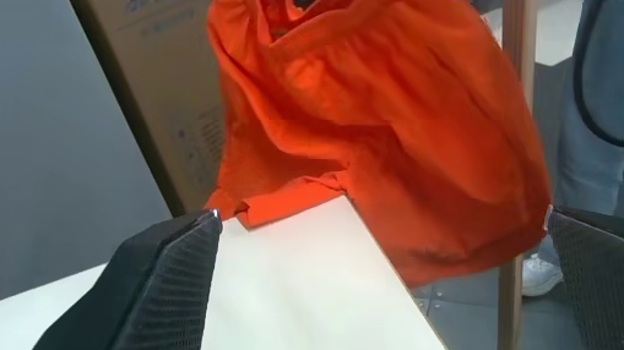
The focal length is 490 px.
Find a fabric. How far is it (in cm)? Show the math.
Position in the image: (378, 96)
Opposite edges: (227, 115), (530, 115)
Apparent size = 530 - 227 = 303 px
Actual size: about 29.6 cm
Distance = focal length * actual size / apparent size = 490 * 29.6 / 303 = 47.9 cm
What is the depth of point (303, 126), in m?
0.480
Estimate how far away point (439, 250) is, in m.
0.488
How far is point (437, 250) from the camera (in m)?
0.489
